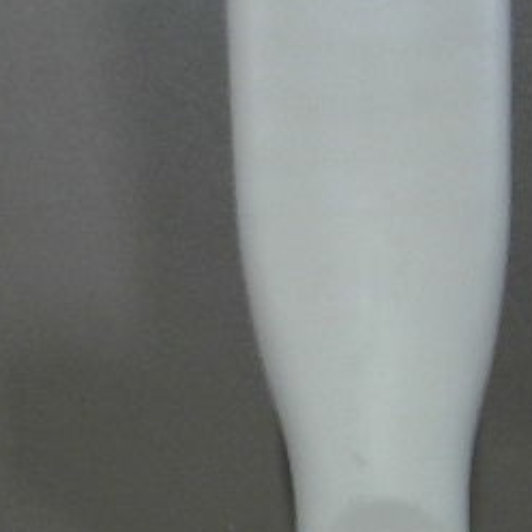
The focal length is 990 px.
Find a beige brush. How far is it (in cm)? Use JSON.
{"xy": [361, 202], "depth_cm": 13.9}
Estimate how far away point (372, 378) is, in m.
0.139
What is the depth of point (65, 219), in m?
0.205
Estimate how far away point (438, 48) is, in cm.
14.2
